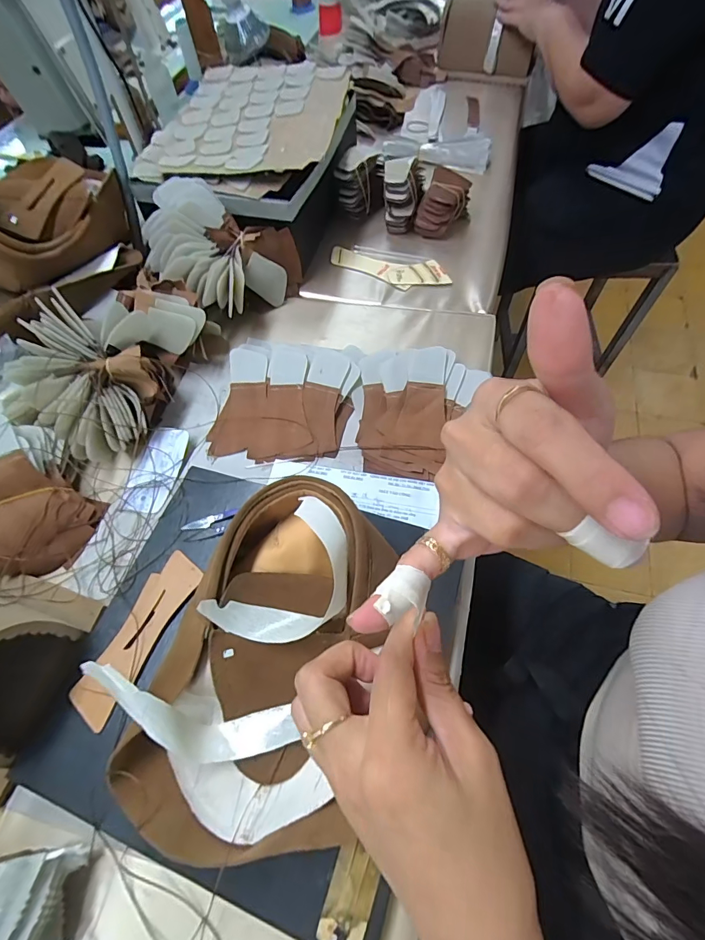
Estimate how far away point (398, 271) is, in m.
0.641
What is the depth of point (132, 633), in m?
0.372
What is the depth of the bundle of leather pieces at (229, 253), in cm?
56.4
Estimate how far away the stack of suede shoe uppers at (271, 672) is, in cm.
33.9
